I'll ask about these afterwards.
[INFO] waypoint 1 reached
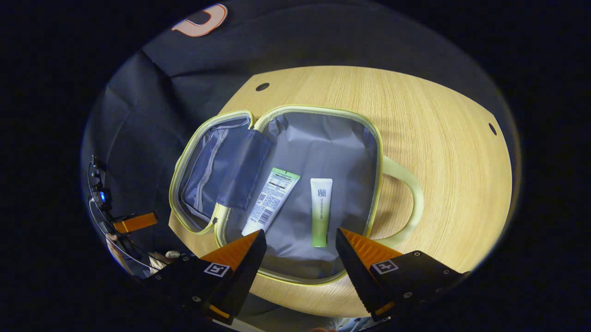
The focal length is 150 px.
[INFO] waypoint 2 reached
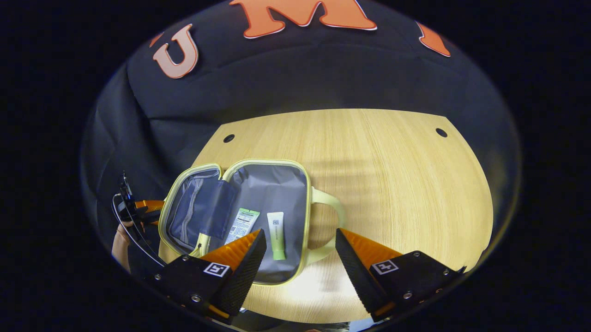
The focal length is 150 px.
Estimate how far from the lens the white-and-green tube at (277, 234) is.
26.8 centimetres
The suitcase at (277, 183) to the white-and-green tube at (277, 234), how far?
13.3 centimetres
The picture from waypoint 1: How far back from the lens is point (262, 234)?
14.6 centimetres
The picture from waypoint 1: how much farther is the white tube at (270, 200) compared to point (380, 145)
6.9 centimetres
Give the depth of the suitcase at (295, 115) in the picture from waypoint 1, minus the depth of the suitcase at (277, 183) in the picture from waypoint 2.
-9.4 centimetres
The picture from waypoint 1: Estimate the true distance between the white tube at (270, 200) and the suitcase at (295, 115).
17.5 centimetres
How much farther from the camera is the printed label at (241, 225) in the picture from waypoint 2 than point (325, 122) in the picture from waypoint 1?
4.3 centimetres
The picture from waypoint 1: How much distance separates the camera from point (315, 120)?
24.5 centimetres
